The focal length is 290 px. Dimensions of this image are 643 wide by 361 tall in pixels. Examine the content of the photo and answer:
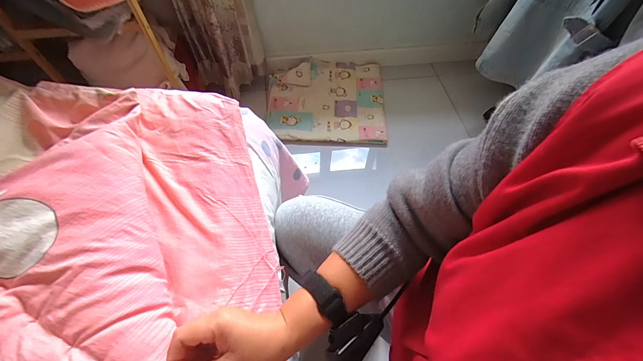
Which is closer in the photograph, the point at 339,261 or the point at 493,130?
the point at 493,130

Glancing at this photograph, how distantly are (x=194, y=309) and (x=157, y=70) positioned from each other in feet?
2.51

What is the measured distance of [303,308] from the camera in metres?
0.31

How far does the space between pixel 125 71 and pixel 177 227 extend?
2.151 feet

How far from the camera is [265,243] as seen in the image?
426 millimetres

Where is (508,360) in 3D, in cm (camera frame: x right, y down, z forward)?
(11.5, 11.1, 17.7)

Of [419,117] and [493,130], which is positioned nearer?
[493,130]

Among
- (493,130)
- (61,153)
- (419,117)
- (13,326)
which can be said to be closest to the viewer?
(493,130)

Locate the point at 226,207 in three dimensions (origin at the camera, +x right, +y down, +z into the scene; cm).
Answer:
(-14.0, 4.0, 42.2)

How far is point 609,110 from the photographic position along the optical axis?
168 mm

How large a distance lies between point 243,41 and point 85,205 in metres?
0.96

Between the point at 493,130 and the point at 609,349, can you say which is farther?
the point at 493,130

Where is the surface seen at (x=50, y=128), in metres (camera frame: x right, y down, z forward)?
(-0.381, -0.073, 0.404)

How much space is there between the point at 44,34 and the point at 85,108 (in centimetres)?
49.5

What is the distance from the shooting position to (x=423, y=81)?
51.91 inches

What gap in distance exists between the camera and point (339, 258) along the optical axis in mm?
333

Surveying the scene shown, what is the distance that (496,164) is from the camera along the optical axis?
23.0 cm

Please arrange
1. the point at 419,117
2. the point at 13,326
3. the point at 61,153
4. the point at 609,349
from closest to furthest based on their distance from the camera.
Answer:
the point at 609,349, the point at 13,326, the point at 61,153, the point at 419,117

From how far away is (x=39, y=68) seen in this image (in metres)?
0.78

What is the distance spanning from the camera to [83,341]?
0.26 metres

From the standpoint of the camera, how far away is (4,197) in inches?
12.27

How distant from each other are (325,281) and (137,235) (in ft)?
0.73

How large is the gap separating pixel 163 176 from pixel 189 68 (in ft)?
2.89
